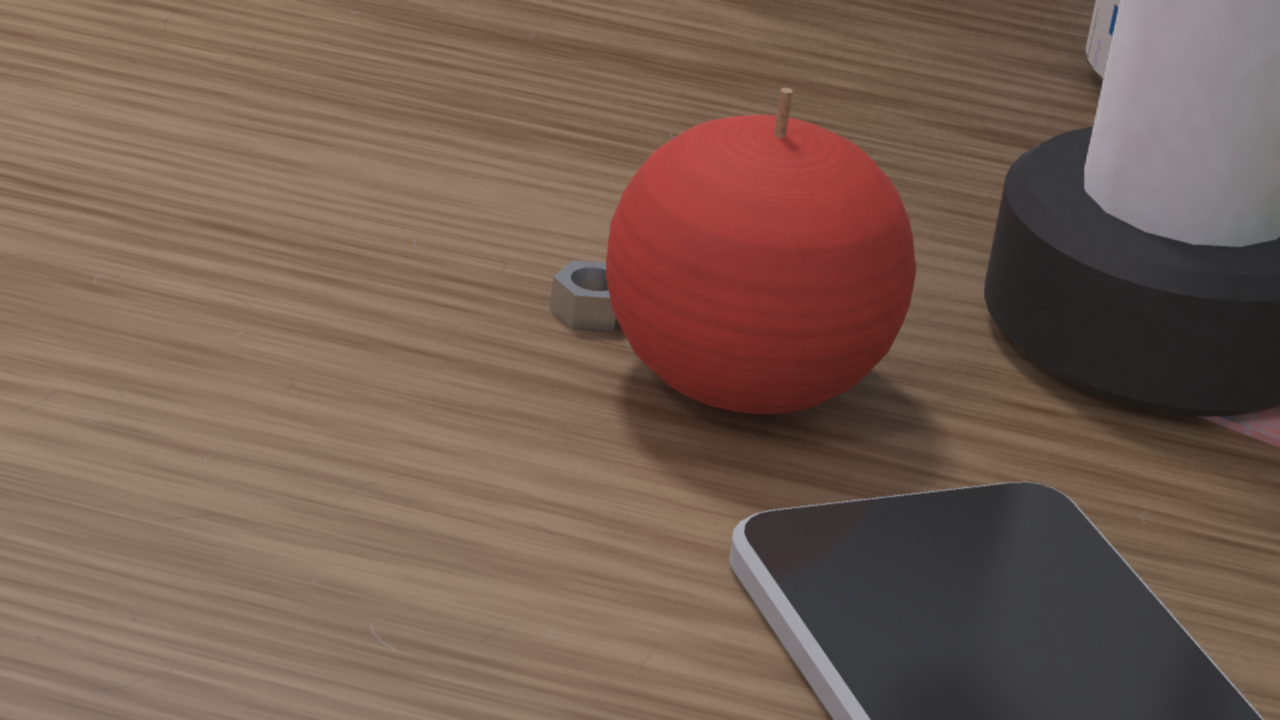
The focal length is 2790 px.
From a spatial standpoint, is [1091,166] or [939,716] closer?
[939,716]

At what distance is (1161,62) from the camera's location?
0.585 meters

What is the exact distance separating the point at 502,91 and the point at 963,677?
26.4 centimetres

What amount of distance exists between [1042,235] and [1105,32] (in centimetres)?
15.9

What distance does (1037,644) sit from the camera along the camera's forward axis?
512mm

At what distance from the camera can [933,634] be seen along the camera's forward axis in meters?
0.511

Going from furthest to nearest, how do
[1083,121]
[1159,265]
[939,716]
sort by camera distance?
[1083,121]
[1159,265]
[939,716]

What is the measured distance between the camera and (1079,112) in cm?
74.3

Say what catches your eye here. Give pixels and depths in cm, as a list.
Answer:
- nut (583, 297): 60.7 cm

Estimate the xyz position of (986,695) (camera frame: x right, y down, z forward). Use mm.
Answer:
(62, 60, 497)

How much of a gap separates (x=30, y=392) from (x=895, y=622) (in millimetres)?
182

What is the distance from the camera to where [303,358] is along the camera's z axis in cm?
58.7

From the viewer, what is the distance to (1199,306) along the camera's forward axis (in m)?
0.587

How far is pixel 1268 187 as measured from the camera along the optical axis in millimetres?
595

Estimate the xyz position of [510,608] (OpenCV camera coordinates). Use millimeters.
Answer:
(-24, 46, 518)

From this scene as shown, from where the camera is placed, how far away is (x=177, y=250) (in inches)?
24.48

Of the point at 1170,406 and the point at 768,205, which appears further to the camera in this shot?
the point at 1170,406

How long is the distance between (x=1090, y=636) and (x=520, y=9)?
1.009ft
